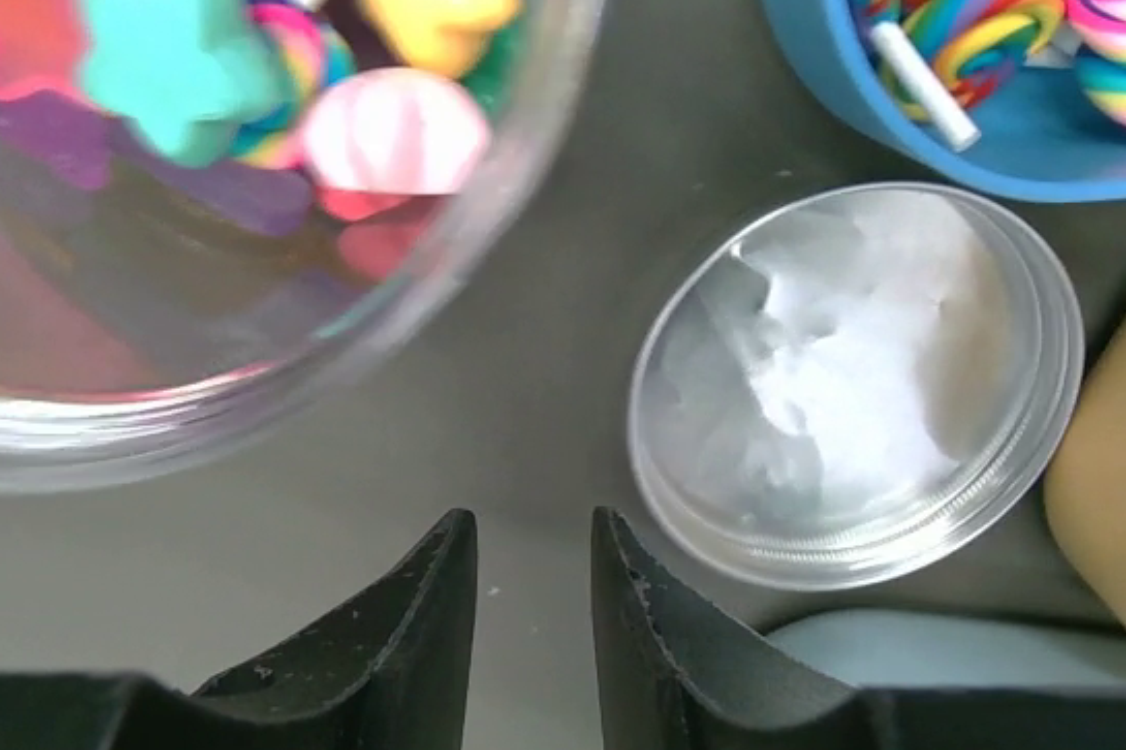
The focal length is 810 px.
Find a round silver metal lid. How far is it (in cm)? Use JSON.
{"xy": [856, 385], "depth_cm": 16.5}
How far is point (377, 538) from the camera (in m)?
0.181
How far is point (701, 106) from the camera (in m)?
0.141
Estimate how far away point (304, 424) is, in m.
0.168
